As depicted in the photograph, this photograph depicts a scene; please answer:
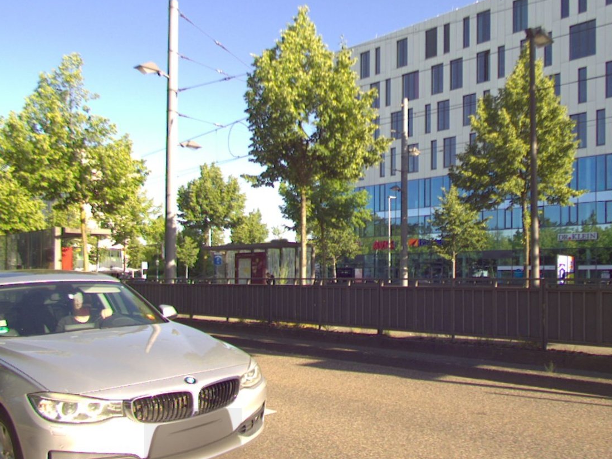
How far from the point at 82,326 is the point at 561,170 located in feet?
62.4

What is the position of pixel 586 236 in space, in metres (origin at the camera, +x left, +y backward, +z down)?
(-21.40, -41.09, 0.50)

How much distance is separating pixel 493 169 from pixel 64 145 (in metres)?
14.3

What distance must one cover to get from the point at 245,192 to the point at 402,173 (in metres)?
14.1

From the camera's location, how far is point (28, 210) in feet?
83.7

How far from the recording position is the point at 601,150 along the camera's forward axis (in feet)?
134

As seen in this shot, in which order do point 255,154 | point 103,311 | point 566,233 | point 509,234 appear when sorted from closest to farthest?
1. point 103,311
2. point 255,154
3. point 566,233
4. point 509,234

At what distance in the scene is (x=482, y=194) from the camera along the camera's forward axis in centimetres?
2103

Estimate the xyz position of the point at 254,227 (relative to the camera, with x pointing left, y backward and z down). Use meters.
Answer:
(4.41, -49.40, -0.11)

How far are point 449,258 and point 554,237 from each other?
1354 cm

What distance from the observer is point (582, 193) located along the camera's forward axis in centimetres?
1991

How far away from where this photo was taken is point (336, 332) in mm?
9843

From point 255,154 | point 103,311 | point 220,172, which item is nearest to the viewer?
point 103,311

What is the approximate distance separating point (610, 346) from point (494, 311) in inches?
61.6

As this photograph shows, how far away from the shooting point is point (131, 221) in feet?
133

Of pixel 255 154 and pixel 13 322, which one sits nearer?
pixel 13 322

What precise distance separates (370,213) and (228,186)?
10.2 m

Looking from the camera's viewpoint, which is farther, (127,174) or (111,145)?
(111,145)

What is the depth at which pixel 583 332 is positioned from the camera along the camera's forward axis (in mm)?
6925

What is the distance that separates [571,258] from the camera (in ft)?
102

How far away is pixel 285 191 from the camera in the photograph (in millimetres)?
26327

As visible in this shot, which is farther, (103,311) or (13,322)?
(103,311)

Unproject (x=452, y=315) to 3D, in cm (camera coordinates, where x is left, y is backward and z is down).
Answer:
(-225, -833, 128)
